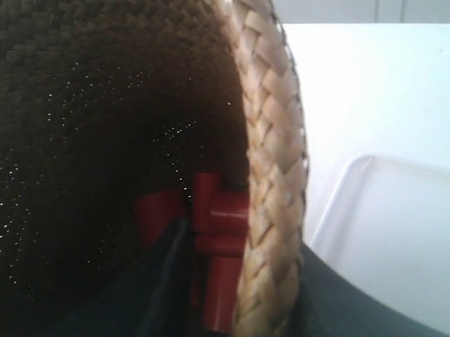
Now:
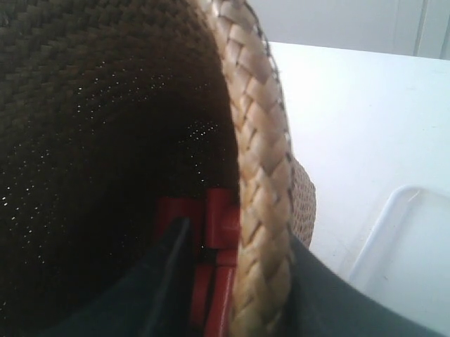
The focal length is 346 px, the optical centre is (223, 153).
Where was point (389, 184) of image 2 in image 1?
[343, 155]
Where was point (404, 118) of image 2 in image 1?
[355, 87]
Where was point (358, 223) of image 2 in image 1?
[316, 197]
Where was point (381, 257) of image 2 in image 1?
[339, 226]
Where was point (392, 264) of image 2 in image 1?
[349, 232]
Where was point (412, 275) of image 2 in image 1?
[367, 240]
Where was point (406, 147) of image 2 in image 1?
[358, 117]
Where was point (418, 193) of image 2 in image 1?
[370, 160]
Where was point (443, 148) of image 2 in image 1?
[392, 113]
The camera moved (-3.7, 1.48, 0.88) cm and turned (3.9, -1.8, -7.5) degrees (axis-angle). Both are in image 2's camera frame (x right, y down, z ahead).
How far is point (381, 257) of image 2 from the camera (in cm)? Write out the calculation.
In image 1: (339, 226)
Lens distortion: small
Corrected for the turn = (339, 226) rotated by (-3.9, 1.8, 7.5) degrees = (341, 268)
Parallax in x = 341 - 381 = -40 px
Pixels from centre = 341 - 223 = 118 px
Depth = (focal length * move right - pixels from centre * move ahead) / parallax = (346 * (-3.7) - 118 * 0.88) / (-40) = (-1280.2 - 103.84) / (-40) = -1384.04 / (-40) = 34.6 cm
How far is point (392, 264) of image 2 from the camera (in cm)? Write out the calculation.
In image 1: (349, 232)
Lens distortion: small
Corrected for the turn = (349, 232) rotated by (-3.9, 1.8, 7.5) degrees = (351, 275)
Parallax in x = 351 - 392 = -41 px
Pixels from centre = 351 - 223 = 128 px
Depth = (focal length * move right - pixels from centre * move ahead) / parallax = (346 * (-3.7) - 128 * 0.88) / (-41) = (-1280.2 - 112.64) / (-41) = -1392.84 / (-41) = 34.0 cm
